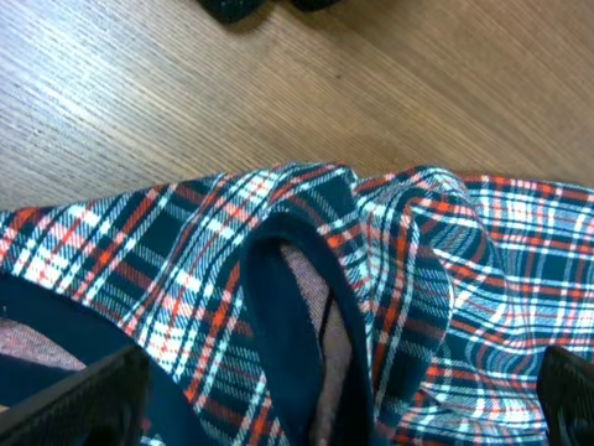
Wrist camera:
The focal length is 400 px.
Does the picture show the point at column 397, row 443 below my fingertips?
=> yes
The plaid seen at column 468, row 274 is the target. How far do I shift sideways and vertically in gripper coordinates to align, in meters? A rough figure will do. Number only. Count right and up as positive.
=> 0.07, -0.06
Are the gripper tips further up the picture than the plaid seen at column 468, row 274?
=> no
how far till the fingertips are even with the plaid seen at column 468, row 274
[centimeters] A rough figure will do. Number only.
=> 13
